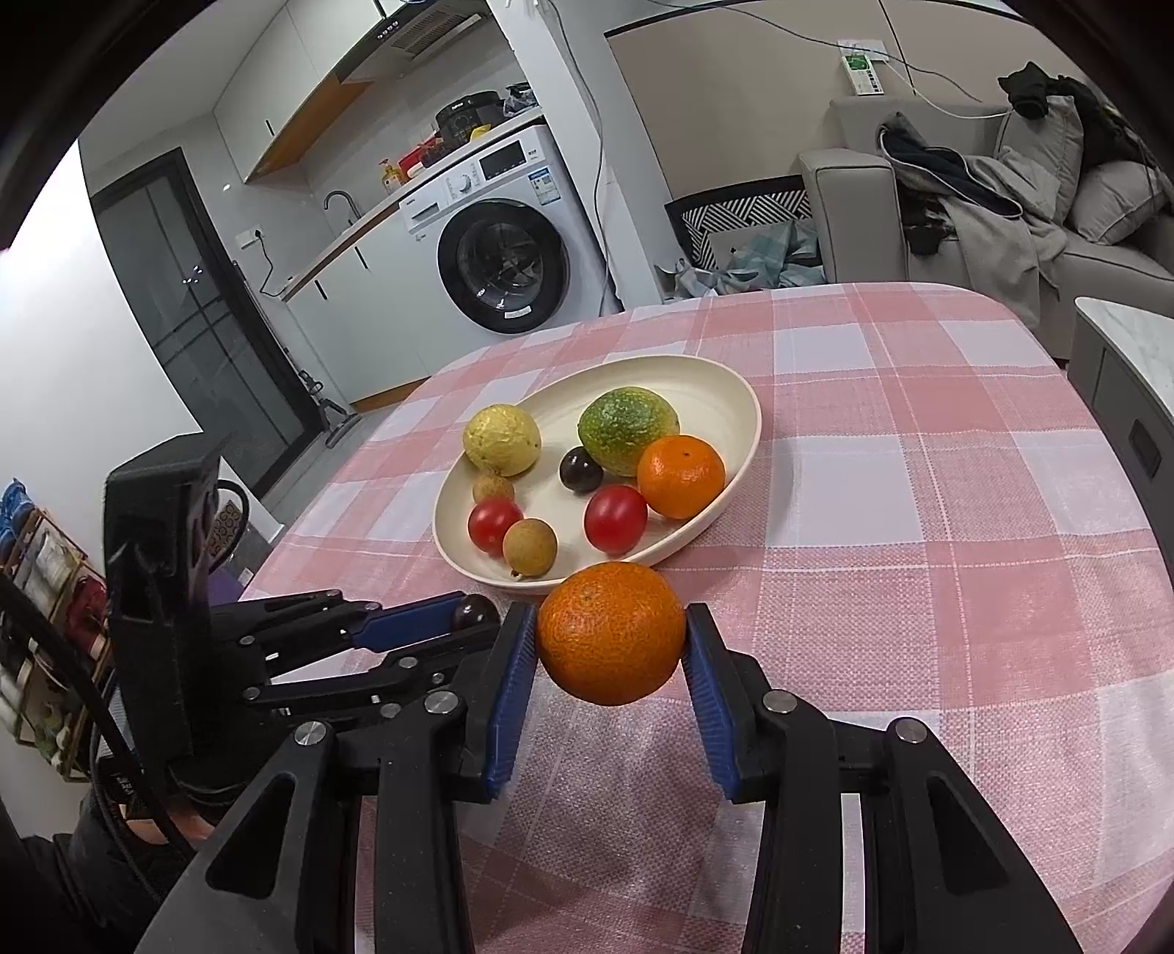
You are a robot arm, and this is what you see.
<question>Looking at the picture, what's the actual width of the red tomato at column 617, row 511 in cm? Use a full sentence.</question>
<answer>The real width of the red tomato at column 617, row 511 is roughly 2.8 cm.</answer>
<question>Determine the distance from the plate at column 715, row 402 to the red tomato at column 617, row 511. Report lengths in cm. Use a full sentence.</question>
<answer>The real-world distance between the plate at column 715, row 402 and the red tomato at column 617, row 511 is approximately 11.1 cm.</answer>
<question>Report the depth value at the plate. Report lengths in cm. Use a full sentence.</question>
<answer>The depth of the plate is 26.4 cm.</answer>
